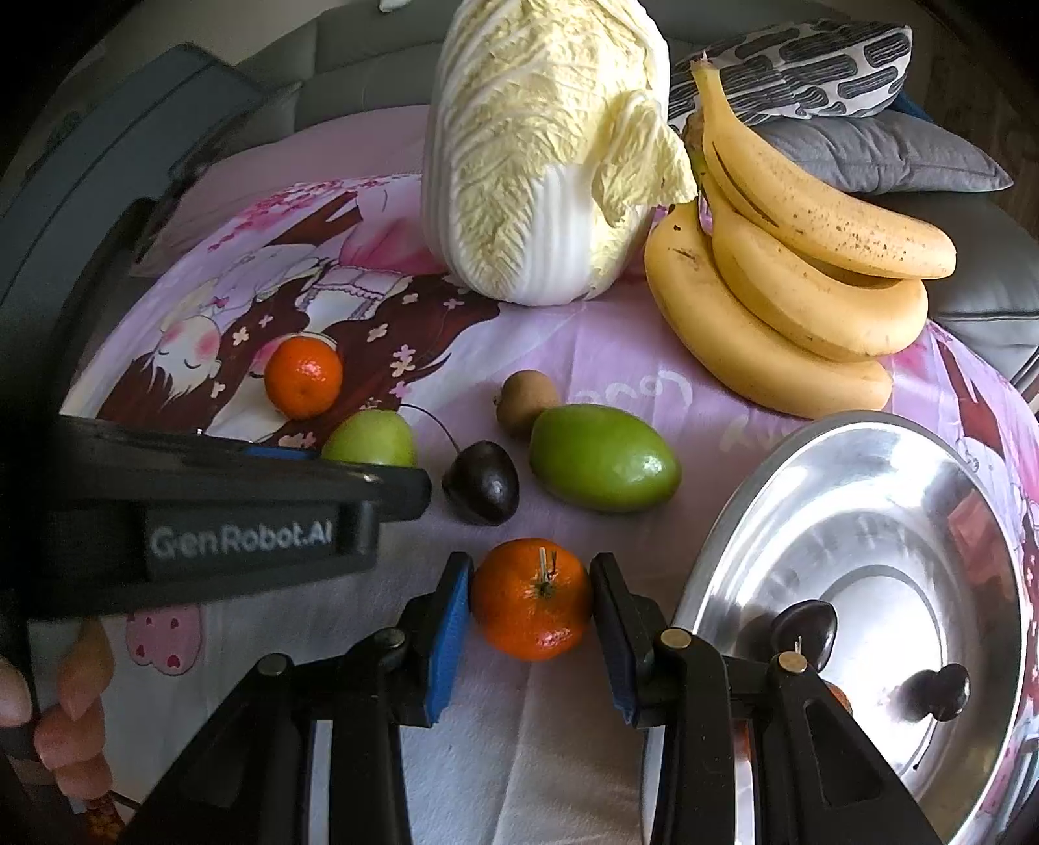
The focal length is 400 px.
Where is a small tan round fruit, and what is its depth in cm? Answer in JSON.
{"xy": [528, 391], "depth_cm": 15.4}
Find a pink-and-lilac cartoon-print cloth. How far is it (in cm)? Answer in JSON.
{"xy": [532, 755], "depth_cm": 10.4}
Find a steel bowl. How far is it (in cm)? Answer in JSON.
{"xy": [863, 515], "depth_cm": 13.7}
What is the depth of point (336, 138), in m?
0.55
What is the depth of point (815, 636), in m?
0.10
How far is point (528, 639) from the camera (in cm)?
10.5
